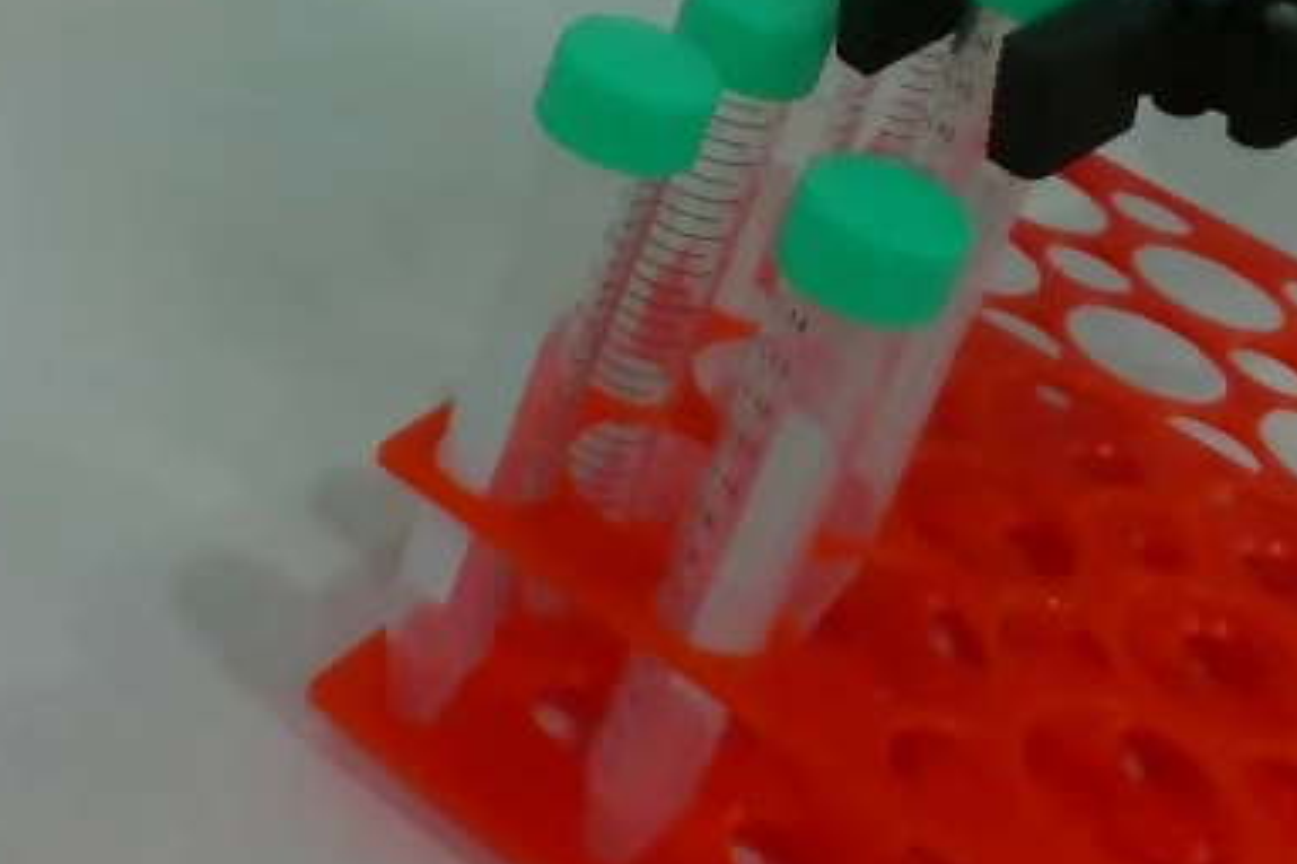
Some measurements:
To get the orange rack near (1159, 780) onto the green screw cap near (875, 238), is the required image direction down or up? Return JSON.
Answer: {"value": "up"}
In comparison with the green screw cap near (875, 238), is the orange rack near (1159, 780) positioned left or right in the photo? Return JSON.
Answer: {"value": "right"}
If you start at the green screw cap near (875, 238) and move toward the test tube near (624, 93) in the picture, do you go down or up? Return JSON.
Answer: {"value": "up"}
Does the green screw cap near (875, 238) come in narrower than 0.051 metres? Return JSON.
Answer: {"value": true}
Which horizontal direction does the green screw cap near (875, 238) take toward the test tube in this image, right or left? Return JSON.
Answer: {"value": "left"}
